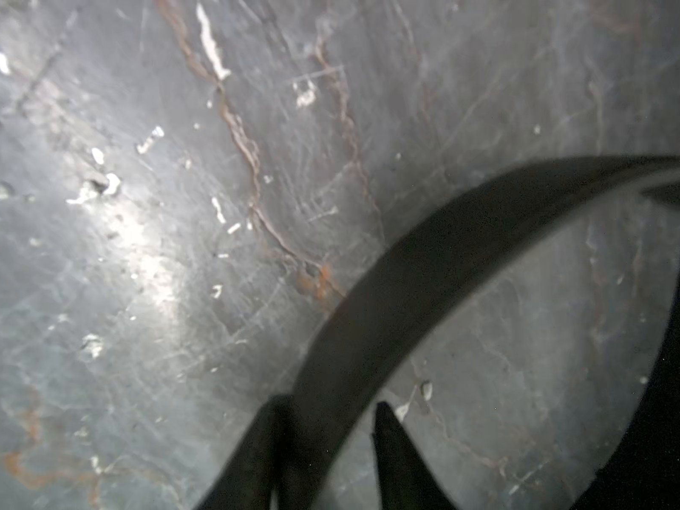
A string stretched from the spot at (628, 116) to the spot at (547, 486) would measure 4.7 in.
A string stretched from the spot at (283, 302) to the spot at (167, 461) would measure 2.8 in.
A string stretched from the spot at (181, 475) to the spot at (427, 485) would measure 3.7 in.
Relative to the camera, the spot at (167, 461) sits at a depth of 4.1 in.
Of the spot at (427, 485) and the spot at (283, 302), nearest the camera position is the spot at (427, 485).
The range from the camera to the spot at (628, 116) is 3.7 in.
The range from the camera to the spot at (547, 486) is 4.2 in.
